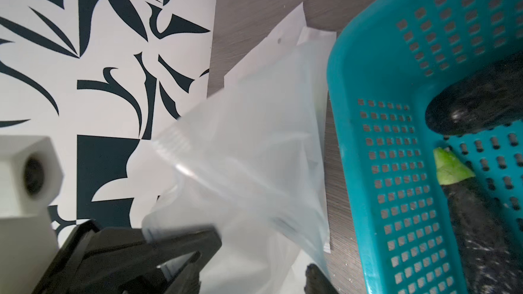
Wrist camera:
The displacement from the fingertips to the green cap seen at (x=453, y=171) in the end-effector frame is 162 mm to the right, 6 mm up and 81 mm forward.
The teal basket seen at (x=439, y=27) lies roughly 198 mm from the fingertips.
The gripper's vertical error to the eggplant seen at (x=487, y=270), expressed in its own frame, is 40 mm down.
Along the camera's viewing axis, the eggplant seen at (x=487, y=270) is 140 mm out.
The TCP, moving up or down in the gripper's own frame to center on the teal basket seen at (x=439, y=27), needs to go 102 mm up.
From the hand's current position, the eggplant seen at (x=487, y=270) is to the right.
